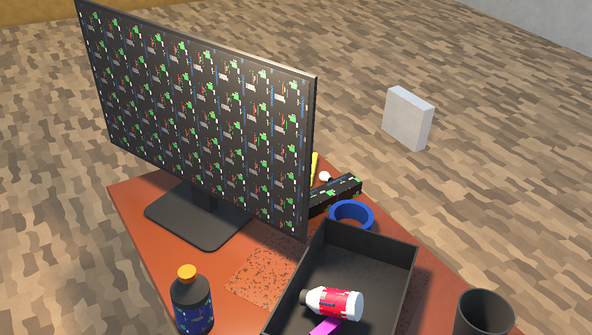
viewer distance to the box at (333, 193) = 42 inches
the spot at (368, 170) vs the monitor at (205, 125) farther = the spot at (368, 170)
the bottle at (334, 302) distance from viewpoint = 31 inches
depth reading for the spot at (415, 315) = 34 inches
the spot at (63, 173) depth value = 85 inches
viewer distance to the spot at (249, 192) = 36 inches
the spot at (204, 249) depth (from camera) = 38 inches
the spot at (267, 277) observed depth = 37 inches
